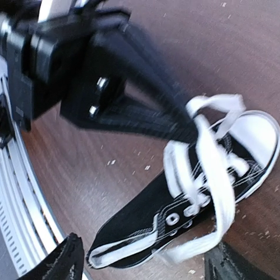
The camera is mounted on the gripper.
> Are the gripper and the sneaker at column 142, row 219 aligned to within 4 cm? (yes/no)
no
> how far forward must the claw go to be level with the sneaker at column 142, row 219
around 8.1 cm
